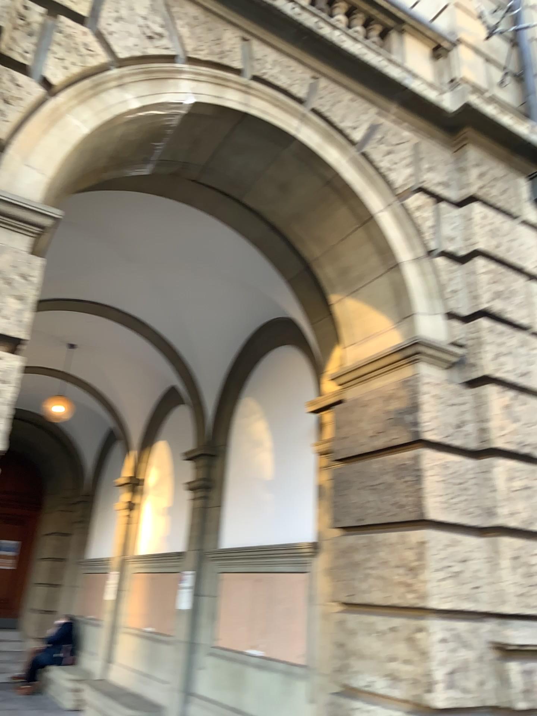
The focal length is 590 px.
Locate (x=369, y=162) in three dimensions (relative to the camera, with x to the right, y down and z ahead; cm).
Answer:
(77, -142, 445)

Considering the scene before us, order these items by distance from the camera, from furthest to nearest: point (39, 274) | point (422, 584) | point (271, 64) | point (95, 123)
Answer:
point (271, 64), point (422, 584), point (95, 123), point (39, 274)

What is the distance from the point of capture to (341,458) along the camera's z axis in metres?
4.58

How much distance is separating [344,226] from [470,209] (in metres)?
0.99

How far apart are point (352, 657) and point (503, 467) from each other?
1629mm

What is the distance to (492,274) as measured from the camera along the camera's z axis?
4469 mm

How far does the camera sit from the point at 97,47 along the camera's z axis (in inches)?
135

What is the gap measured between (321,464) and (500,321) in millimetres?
1762

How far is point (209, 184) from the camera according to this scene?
4727 millimetres

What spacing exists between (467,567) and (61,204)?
3.30m

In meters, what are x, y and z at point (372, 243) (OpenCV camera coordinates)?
(0.80, -0.82, 4.56)

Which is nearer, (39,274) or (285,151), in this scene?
(39,274)

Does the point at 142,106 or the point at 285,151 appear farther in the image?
the point at 285,151

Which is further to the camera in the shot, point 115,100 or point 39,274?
point 115,100

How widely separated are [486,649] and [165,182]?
12.5 feet

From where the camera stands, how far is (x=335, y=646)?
415 cm

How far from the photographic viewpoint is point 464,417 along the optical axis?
13.5 feet

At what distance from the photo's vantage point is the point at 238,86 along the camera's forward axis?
399 cm

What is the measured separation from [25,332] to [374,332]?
2718mm

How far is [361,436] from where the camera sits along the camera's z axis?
443cm

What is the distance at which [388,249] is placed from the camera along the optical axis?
4434 mm

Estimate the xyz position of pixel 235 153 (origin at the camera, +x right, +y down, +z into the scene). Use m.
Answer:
(-0.24, -1.46, 4.39)

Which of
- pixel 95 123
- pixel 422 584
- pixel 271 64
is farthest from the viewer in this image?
pixel 271 64
